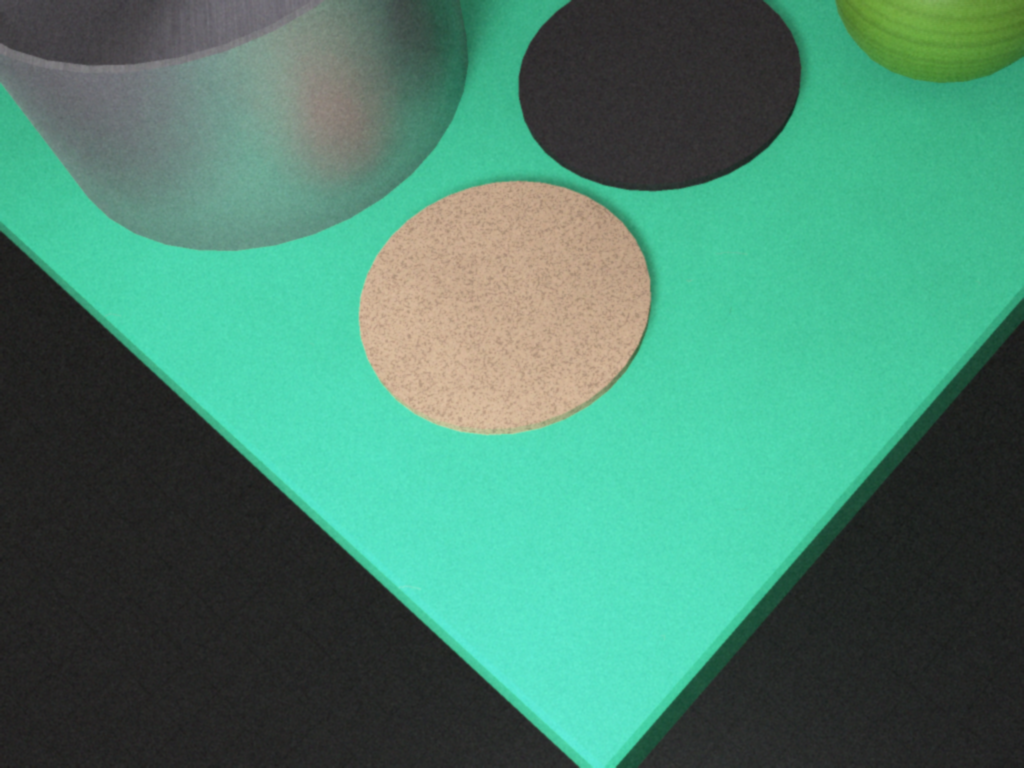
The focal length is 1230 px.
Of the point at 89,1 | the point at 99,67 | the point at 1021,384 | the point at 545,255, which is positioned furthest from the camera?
the point at 1021,384

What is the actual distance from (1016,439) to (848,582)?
23.3 centimetres

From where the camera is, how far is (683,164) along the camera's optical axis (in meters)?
0.43

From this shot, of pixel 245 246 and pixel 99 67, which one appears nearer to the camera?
pixel 99 67

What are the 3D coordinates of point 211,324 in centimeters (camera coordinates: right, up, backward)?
(-10.6, 2.1, -43.3)

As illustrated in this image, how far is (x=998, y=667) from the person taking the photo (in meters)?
1.13

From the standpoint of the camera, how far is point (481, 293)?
419 mm

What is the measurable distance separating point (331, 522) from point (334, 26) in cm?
15.5

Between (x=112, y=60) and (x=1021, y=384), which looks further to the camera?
(x=1021, y=384)

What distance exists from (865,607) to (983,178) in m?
0.83

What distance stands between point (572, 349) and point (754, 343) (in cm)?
5.9

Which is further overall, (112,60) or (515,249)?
(112,60)

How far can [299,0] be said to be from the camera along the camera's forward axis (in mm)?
502

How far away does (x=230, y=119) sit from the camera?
388mm

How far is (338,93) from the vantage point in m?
0.40

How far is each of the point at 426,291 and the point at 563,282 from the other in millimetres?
47

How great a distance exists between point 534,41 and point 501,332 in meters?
0.13

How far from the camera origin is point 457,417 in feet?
1.30

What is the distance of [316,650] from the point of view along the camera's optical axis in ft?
4.04

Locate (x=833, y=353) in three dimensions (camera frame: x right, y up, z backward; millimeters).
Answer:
(103, 10, -394)

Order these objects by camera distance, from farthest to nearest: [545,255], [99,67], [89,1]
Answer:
[89,1] → [545,255] → [99,67]

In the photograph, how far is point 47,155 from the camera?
48.5 cm

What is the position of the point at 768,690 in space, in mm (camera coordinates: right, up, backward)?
(240, -287, -1150)
